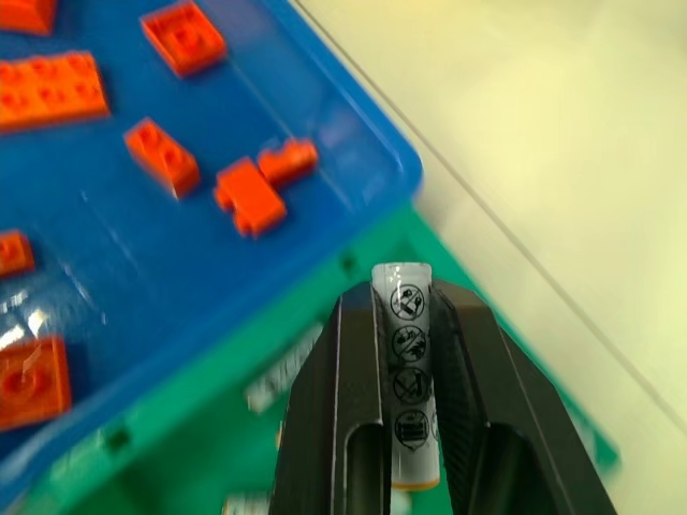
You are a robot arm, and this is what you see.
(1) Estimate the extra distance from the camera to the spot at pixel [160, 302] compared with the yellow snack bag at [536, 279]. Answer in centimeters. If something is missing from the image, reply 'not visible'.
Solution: not visible
(2) How far back from the lens is the held battery? Answer in centimeters. If something is missing from the image, reply 'not visible'.
Solution: 8.6 cm
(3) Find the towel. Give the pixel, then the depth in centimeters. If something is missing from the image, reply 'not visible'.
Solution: not visible
